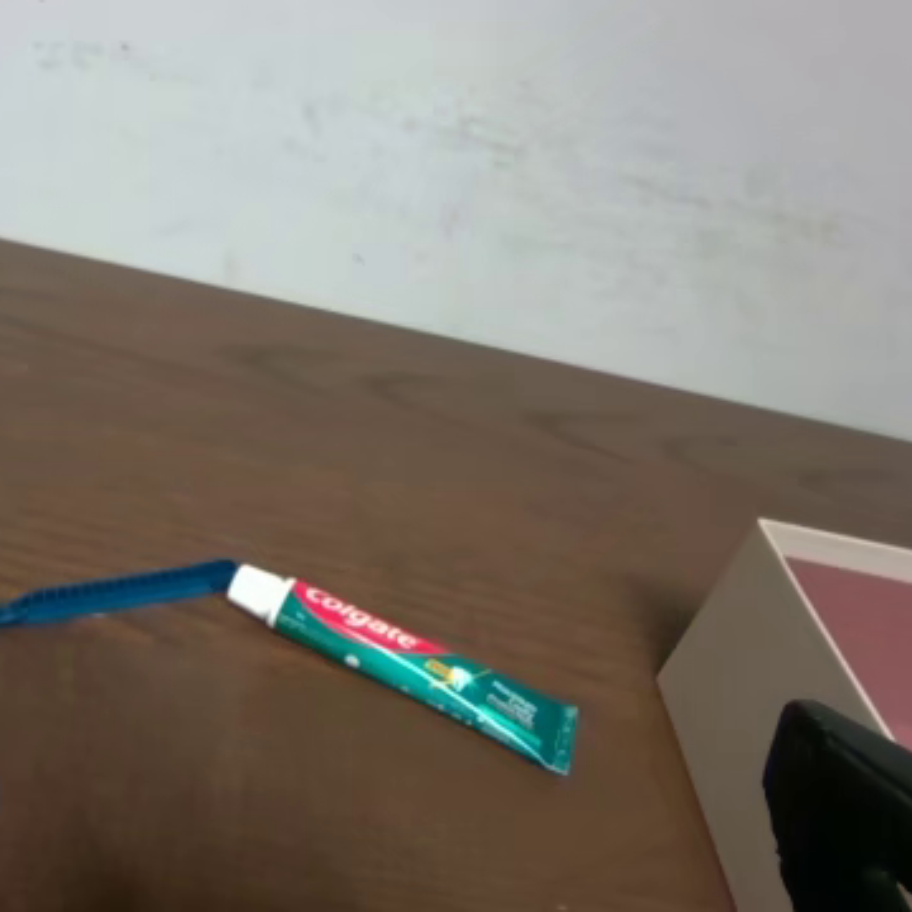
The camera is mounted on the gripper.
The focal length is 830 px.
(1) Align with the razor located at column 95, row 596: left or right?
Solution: left
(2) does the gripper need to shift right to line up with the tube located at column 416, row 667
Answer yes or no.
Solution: Yes
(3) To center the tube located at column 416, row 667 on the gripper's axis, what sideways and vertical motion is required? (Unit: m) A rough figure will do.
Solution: 0.02 to the right / 0.14 down
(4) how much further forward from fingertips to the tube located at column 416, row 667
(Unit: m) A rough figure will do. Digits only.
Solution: 0.18
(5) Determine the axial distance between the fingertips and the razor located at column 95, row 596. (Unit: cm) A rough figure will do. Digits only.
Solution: 20
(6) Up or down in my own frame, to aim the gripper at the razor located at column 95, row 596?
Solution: down
